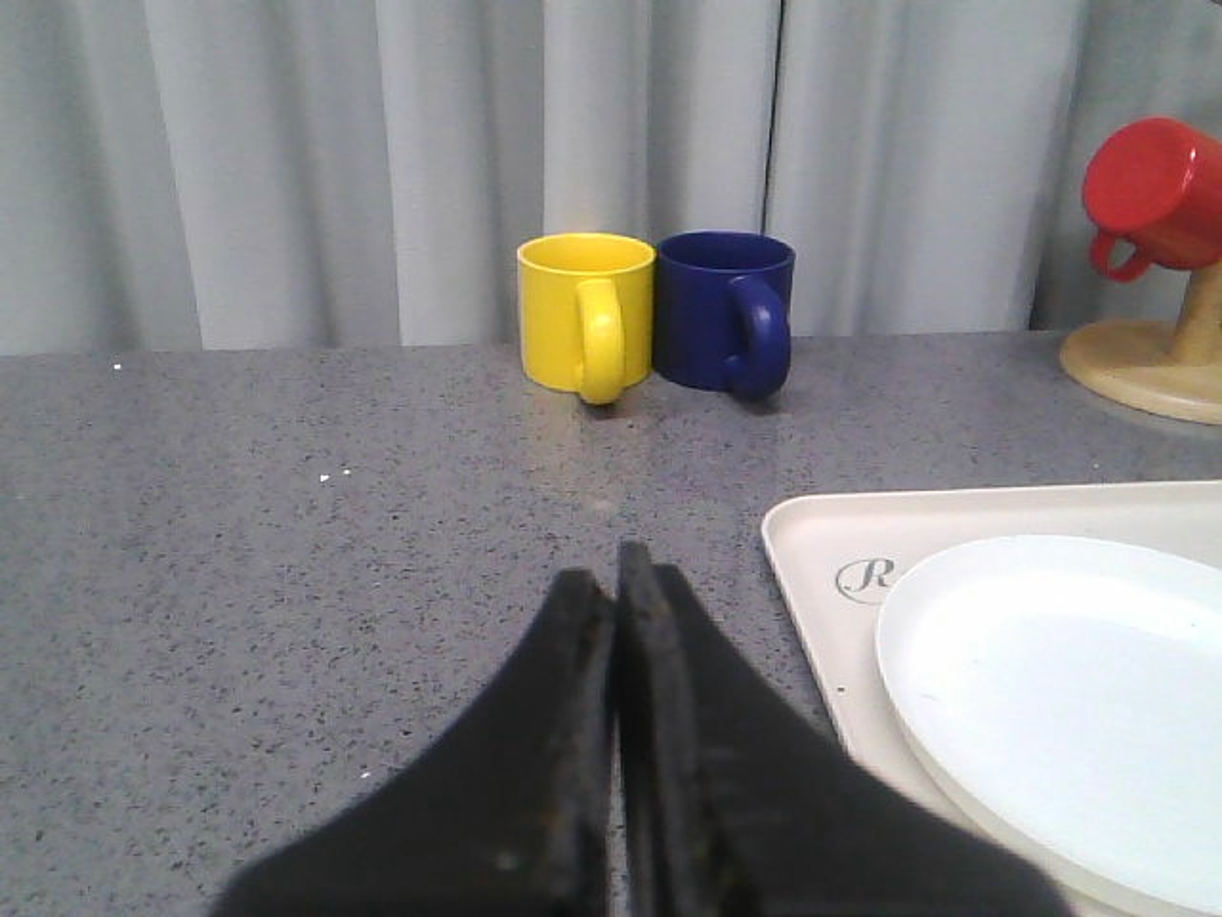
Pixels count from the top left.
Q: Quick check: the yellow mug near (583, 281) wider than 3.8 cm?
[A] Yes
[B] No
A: [A]
